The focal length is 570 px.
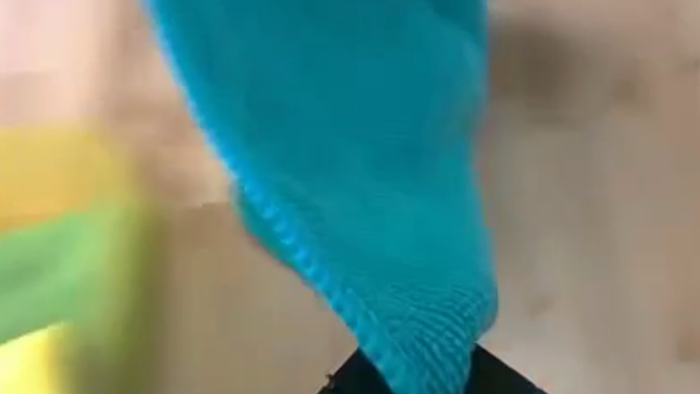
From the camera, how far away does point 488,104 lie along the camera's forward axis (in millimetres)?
302

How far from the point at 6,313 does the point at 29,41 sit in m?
0.172

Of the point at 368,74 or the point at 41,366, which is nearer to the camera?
the point at 368,74

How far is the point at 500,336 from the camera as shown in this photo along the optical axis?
25.3cm

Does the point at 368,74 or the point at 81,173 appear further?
the point at 81,173

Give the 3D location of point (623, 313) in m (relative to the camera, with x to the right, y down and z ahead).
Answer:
(0.125, 0.053, 0.253)

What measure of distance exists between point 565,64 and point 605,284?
0.122 m

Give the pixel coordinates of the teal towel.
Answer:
(435, 379)

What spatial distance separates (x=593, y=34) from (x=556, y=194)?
0.100 meters

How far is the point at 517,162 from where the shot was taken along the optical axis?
28.7cm

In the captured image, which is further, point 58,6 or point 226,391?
point 58,6

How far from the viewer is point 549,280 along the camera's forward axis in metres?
0.261

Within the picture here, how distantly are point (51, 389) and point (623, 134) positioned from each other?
0.281 m

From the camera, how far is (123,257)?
10.90 inches

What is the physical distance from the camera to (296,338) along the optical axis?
260 millimetres

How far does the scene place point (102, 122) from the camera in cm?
31.7

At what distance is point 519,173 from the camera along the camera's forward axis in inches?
11.21

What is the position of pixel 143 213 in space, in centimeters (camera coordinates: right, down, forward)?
(-10.5, 0.9, 29.3)
